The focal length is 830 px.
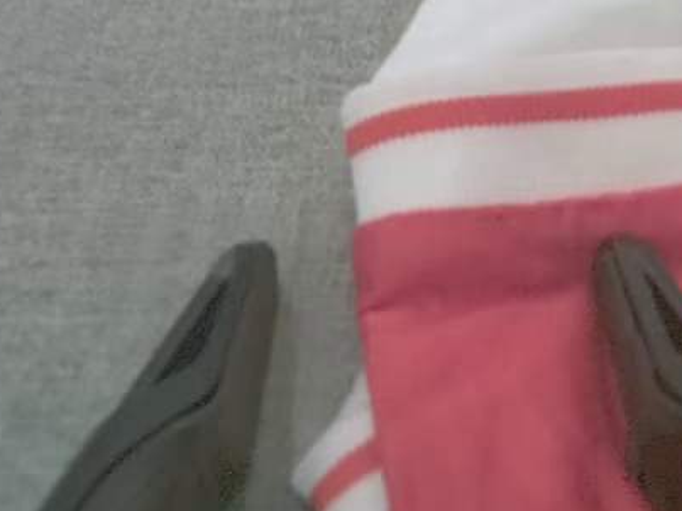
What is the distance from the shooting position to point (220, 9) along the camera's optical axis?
13.7cm

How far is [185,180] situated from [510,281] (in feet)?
0.159

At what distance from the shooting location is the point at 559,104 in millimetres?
99

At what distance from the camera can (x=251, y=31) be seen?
133 mm

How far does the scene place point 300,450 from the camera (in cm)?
9.4

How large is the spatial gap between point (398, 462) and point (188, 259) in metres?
0.041

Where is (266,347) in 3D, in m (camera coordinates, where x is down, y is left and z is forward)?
(0.010, 0.008, 0.097)

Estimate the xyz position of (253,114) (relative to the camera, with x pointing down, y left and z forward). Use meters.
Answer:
(-0.021, 0.013, 0.123)

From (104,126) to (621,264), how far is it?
7.8 cm

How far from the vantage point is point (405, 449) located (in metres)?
0.087

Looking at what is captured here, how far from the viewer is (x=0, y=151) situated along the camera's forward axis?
0.126 metres

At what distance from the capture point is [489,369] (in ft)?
0.302

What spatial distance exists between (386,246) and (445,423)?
0.022 metres

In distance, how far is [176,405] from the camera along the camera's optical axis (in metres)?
0.083

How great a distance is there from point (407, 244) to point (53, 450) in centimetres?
4.6

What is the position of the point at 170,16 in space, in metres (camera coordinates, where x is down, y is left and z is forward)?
(-0.040, 0.028, 0.138)

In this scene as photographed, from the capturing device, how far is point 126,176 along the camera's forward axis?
0.120 m
